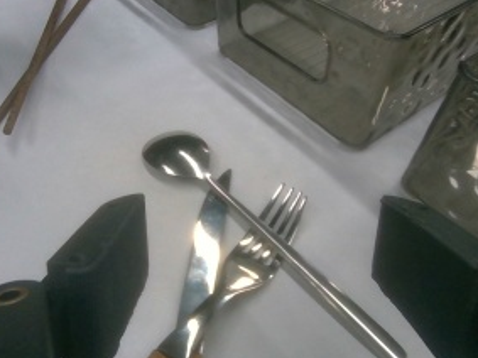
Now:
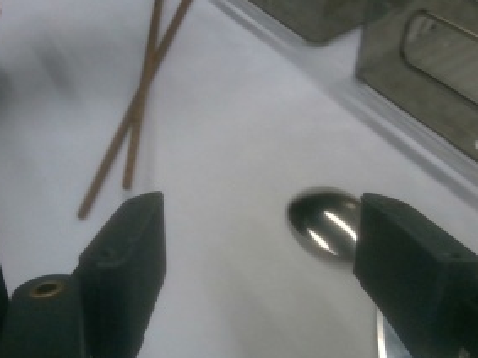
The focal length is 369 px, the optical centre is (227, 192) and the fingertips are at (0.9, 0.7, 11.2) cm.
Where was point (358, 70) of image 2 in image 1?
[221, 46]
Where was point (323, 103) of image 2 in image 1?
[190, 71]
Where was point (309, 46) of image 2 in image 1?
[188, 29]
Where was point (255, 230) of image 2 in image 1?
[115, 164]
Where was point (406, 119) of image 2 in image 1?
[253, 81]
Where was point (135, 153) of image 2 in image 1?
[20, 108]
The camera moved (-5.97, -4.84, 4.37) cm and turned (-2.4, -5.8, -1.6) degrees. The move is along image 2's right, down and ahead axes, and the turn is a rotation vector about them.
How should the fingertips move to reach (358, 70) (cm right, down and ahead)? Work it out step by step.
Same point in image 1: (221, 46)
Lens distortion: small
Corrected for the turn = (221, 46) rotated by (2.4, 5.8, 1.6) degrees = (263, 28)
Disparity in x = 263 - 358 = -95 px
Pixels from centre = 263 - 227 = 36 px
Depth = (focal length × move right - pixels from centre × move ahead) / disparity = (369 × (-5.97) - 36 × 4.37) / (-95) = (-2202.93 - 157.32) / (-95) = -2360.25 / (-95) = 24.8 cm
Right of the camera = (x - centre x) × depth / focal length = (358 - 227) × 24.8 / 369 = 8.8 cm
Down from the camera = (y - centre y) × depth / focal length = (70 - 192) × 24.8 / 369 = -8.2 cm
Offset = (right, down, depth) - fingertips = (8.8, -8.2, 24.8) - (0.9, 0.7, 11.2) = (7.9, -8.9, 13.6) cm
Between the fingers? no
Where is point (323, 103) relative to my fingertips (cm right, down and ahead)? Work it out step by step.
Same point in image 1: (190, 71)
Lens distortion: small
Corrected for the turn = (190, 71) rotated by (2.4, 5.8, 1.6) degrees = (231, 54)
Disparity in x = 231 - 323 = -92 px
Pixels from centre = 231 - 227 = 4 px
Depth = (focal length × move right - pixels from centre × move ahead) / disparity = (369 × (-5.97) - 4 × 4.37) / (-92) = (-2202.93 - 17.48) / (-92) = -2220.41 / (-92) = 24.1 cm
Right of the camera = (x - centre x) × depth / focal length = (323 - 227) × 24.1 / 369 = 6.3 cm
Down from the camera = (y - centre y) × depth / focal length = (103 - 192) × 24.1 / 369 = -5.8 cm
Offset = (right, down, depth) - fingertips = (6.3, -5.8, 24.1) - (0.9, 0.7, 11.2) = (5.4, -6.5, 12.9) cm
Between the fingers? no
